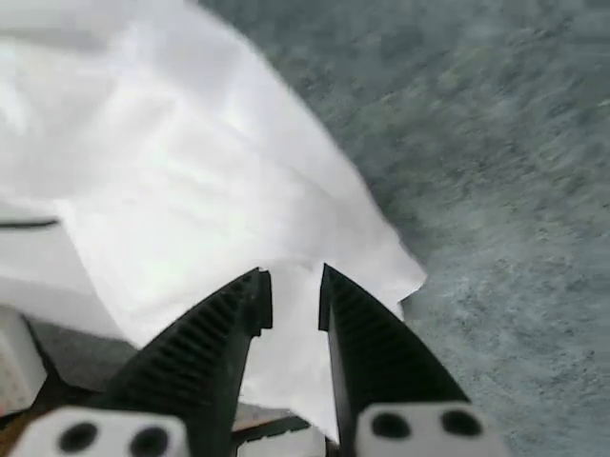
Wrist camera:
<question>Which one is more distant from the lens: point (568,83) or point (591,280)?
Options: point (568,83) | point (591,280)</question>
<answer>point (591,280)</answer>
